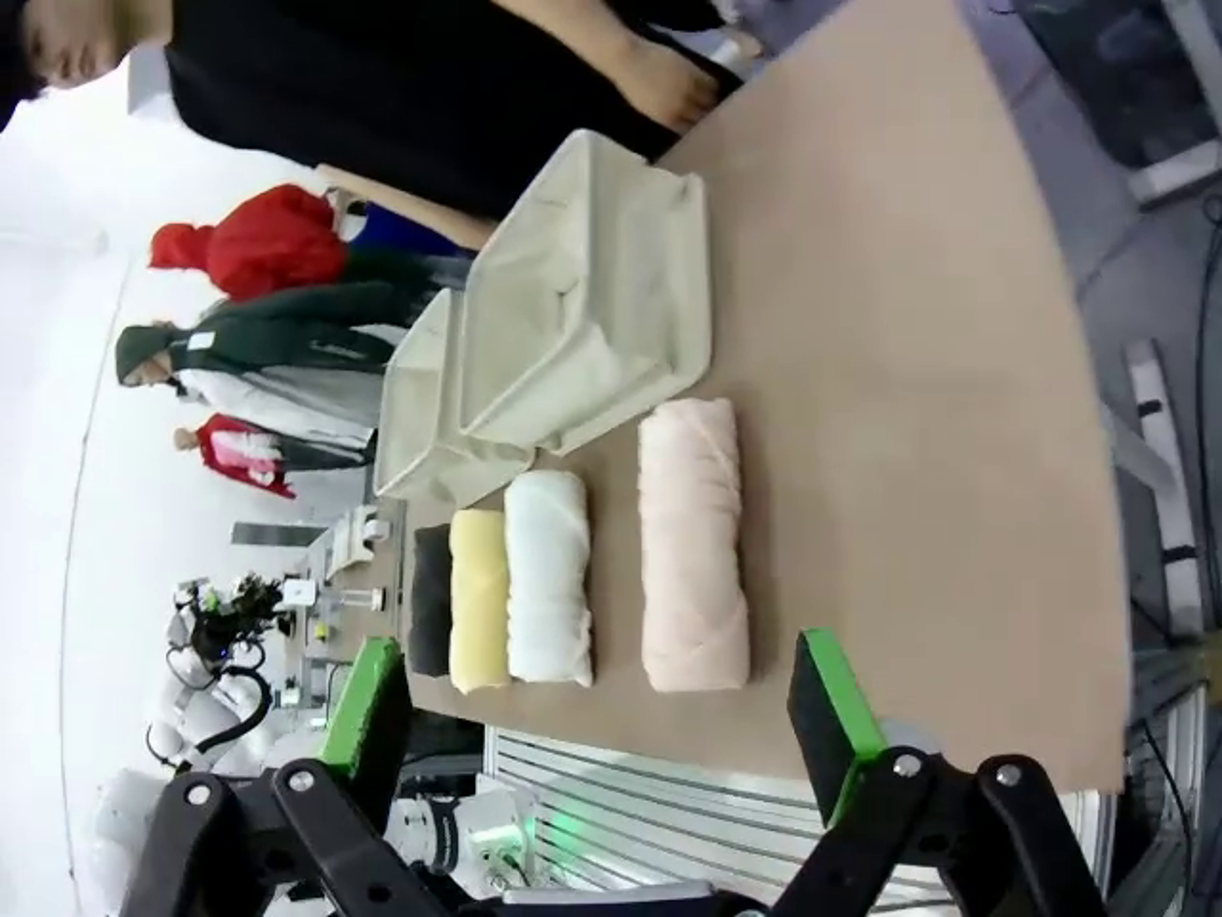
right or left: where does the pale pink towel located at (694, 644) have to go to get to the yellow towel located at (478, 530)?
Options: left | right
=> left
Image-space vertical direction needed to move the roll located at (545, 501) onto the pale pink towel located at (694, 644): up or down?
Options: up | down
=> down
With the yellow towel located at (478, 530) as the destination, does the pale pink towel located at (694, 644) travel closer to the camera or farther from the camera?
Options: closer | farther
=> farther
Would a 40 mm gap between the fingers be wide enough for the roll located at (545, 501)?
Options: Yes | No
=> No
